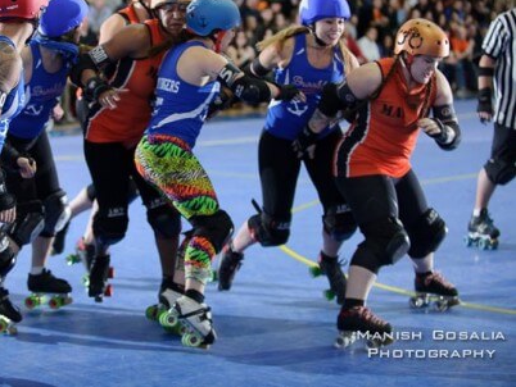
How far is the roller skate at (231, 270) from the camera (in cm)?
1020.5
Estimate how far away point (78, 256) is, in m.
10.74
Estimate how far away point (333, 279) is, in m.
9.88
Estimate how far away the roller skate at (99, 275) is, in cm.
973.6
